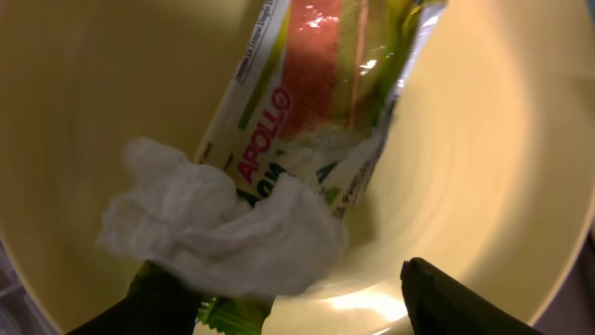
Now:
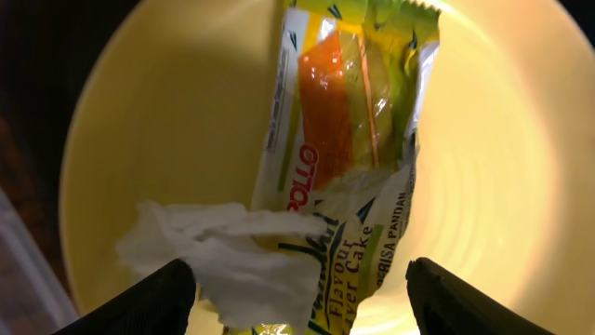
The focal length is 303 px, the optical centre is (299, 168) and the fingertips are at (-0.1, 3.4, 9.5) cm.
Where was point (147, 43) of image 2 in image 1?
out of view
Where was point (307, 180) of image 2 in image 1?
[273, 126]
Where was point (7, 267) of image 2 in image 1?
out of view
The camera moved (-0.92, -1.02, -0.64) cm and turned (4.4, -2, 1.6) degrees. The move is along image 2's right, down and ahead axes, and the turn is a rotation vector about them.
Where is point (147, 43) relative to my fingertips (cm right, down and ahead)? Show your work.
In image 1: out of view, so can't triangulate
Estimated depth ~ 9.4 cm
Right of the camera = (x - centre x) * depth / focal length = (147 - 299) * 9.4 / 303 = -4.7 cm
Down from the camera = (y - centre y) * depth / focal length = (43 - 168) * 9.4 / 303 = -3.9 cm
Offset = (right, down, depth) - fingertips = (-4.7, -3.9, 9.4) - (-0.1, 3.4, 9.5) = (-4.6, -7.3, -0.1) cm
Between the fingers? no
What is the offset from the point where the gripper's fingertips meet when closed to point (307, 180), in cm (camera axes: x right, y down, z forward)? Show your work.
In image 1: (273, 126)
Lens distortion: small
Without the rotation = (273, 126) rotated by (-4.4, 2, -1.6) degrees = (283, 150)
Parallax in y = 150 - 180 = -30 px
Pixels from centre = 150 - 168 = -18 px
Depth = (focal length * move down - pixels from centre * move ahead) / parallax = (303 * (-1.02) - (-18) * (-0.64)) / (-30) = (-309.06 - 11.52) / (-30) = -320.58 / (-30) = 10.7 cm
Right of the camera = (x - centre x) * depth / focal length = (307 - 299) * 10.7 / 303 = 0.3 cm
Down from the camera = (y - centre y) * depth / focal length = (180 - 168) * 10.7 / 303 = 0.4 cm
Offset = (right, down, depth) - fingertips = (0.3, 0.4, 10.7) - (-0.1, 3.4, 9.5) = (0.4, -3.0, 1.2) cm
Between the fingers? no
